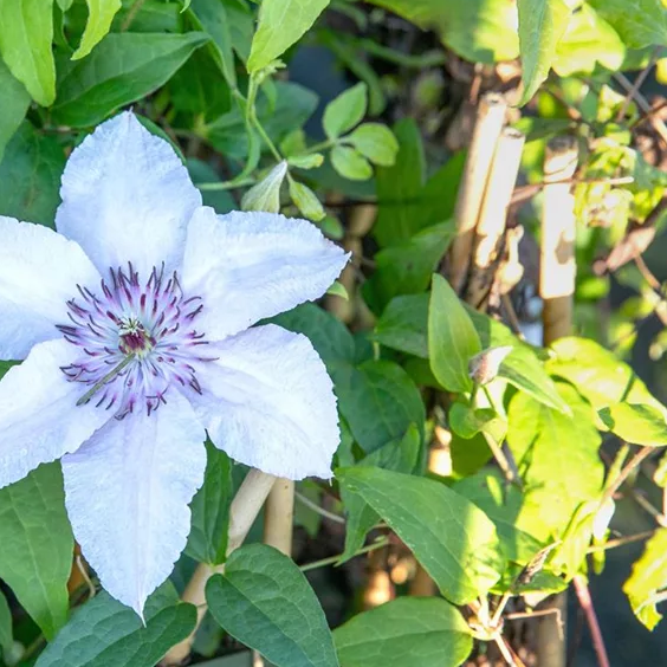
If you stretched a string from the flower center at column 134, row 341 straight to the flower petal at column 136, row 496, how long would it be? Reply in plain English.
The direct distance between the flower center at column 134, row 341 and the flower petal at column 136, row 496 works out to 4.9 centimetres.
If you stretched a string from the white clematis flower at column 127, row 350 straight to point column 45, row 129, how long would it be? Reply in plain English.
The direct distance between the white clematis flower at column 127, row 350 and point column 45, row 129 works out to 9.5 centimetres.
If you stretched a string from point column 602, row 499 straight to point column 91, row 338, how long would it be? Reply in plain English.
The direct distance between point column 602, row 499 and point column 91, row 338 works out to 19.0 centimetres.
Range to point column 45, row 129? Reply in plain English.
Point column 45, row 129 appears at a camera distance of 59.3 centimetres.
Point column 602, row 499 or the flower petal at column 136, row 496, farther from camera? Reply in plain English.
Of the two, point column 602, row 499 and the flower petal at column 136, row 496, the farther is point column 602, row 499.
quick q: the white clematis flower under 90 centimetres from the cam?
yes
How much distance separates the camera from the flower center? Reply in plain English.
The flower center sits 53.8 centimetres from the camera.
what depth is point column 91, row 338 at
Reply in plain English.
In this image, the depth of point column 91, row 338 is roughly 53.9 centimetres.
